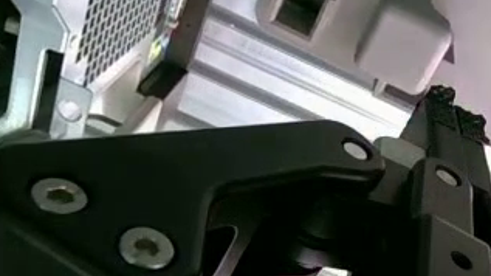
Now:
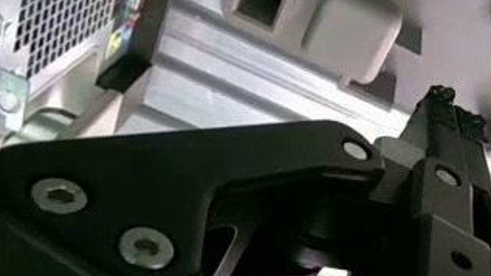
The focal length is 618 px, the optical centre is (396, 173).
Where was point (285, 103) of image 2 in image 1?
[316, 109]
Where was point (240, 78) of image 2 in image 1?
[272, 84]
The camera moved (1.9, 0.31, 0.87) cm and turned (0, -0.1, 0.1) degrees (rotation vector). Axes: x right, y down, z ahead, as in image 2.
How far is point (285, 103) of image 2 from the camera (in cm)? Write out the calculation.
In image 1: (316, 109)
Lens distortion: small
With the camera's turn undone = (316, 109) rotated by (0, 0.1, -0.1) degrees = (317, 109)
Parallax in x = 317 − 285 = 32 px
Pixels from centre = 317 − 396 = -79 px
Depth = (focal length × move right − pixels from centre × move ahead) / parallax = (618 × 1.9 − (-79) × 0.87) / 32 = (1174.2 − (-68.73)) / 32 = 1242.93 / 32 = 38.8 cm
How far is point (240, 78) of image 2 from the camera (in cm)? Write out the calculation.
In image 1: (272, 84)
Lens distortion: small
With the camera's turn undone = (272, 84) rotated by (0, 0.1, -0.1) degrees = (273, 84)
Parallax in x = 273 − 240 = 33 px
Pixels from centre = 273 − 396 = -123 px
Depth = (focal length × move right − pixels from centre × move ahead) / parallax = (618 × 1.9 − (-123) × 0.87) / 33 = (1174.2 − (-107.01)) / 33 = 1281.21 / 33 = 38.8 cm
